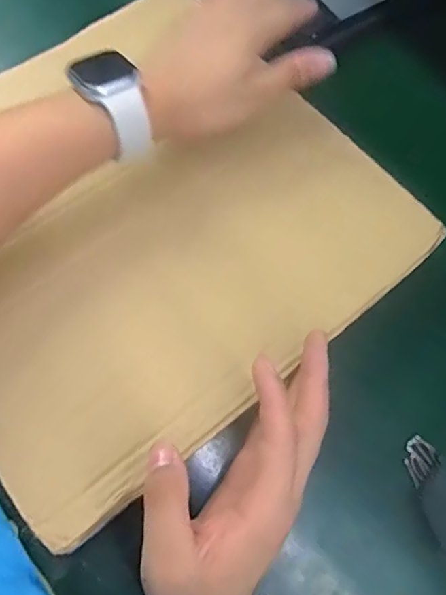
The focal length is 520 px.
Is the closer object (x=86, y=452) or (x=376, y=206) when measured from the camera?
(x=86, y=452)

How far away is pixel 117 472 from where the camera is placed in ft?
1.052

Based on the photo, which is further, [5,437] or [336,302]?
[336,302]

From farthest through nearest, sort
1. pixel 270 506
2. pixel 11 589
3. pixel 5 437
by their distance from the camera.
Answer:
pixel 11 589, pixel 5 437, pixel 270 506

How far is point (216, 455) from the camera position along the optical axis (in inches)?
14.37

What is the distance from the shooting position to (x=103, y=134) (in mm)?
330

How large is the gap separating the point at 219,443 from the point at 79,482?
99mm

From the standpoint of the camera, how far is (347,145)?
0.416 m

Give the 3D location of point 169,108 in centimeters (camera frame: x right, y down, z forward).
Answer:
(-3.6, -12.6, 33.7)

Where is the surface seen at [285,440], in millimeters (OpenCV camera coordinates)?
(32, 73, 273)

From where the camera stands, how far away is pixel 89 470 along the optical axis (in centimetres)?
32.2

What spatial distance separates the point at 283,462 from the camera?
0.274m

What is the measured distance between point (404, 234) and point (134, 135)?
20.5 centimetres

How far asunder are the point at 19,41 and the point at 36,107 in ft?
0.727

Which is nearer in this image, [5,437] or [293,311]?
[5,437]

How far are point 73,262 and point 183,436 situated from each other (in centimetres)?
14.6

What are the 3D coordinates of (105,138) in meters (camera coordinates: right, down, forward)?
(-0.078, -0.105, 0.331)

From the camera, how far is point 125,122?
31.9 cm

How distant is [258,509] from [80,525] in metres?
0.110

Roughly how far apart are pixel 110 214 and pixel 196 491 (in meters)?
0.206

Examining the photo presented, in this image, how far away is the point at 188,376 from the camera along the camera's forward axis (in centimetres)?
34.6

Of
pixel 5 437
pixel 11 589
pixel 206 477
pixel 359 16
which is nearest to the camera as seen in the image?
pixel 5 437

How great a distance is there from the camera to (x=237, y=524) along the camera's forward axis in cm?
27.3
